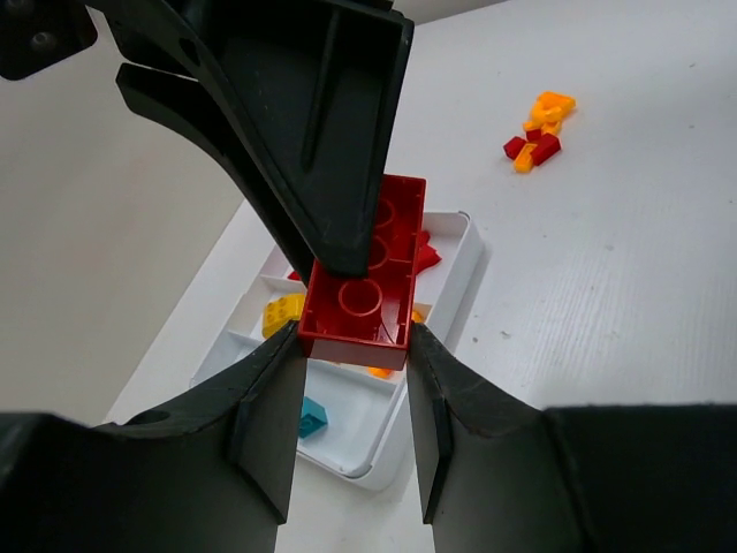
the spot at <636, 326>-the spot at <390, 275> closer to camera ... spot at <390, 275>
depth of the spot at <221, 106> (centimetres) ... 13.3
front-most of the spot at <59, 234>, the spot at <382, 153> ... spot at <382, 153>
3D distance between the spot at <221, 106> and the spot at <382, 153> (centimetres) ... 5.0
